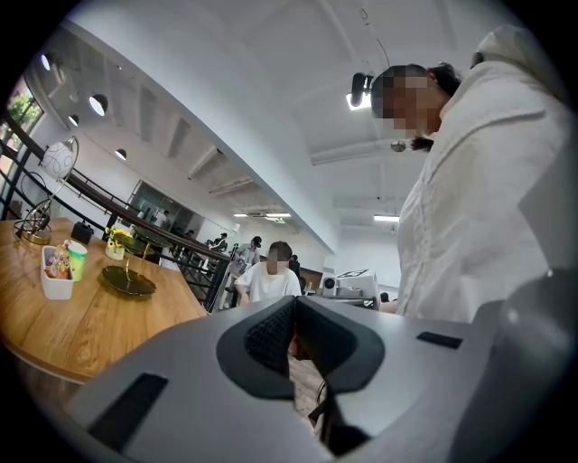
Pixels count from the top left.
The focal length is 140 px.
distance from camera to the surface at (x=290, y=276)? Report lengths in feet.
3.6
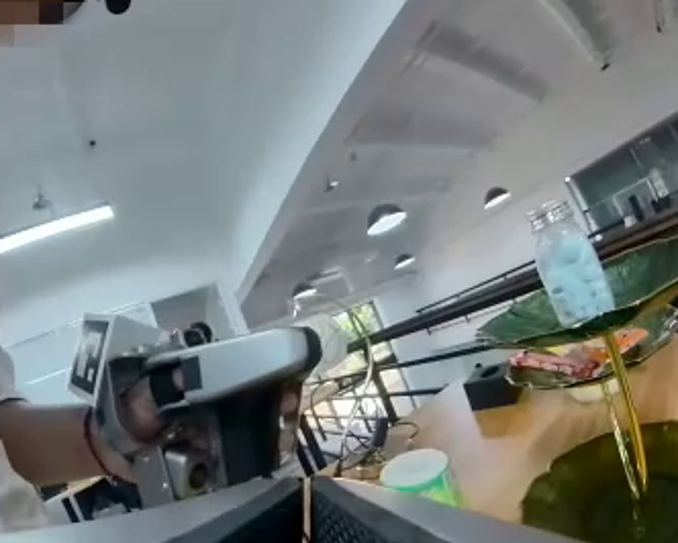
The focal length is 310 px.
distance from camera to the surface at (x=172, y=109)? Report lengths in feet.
8.6
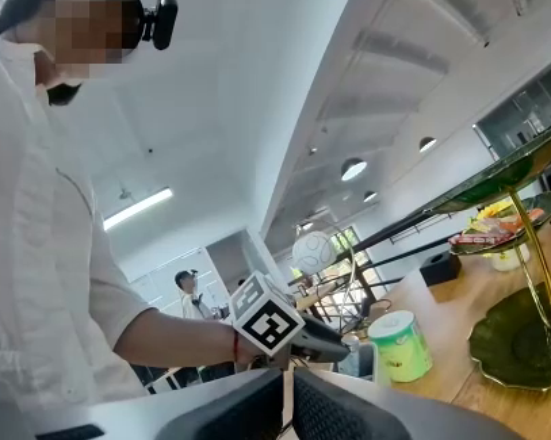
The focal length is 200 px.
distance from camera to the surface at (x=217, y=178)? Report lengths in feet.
13.5
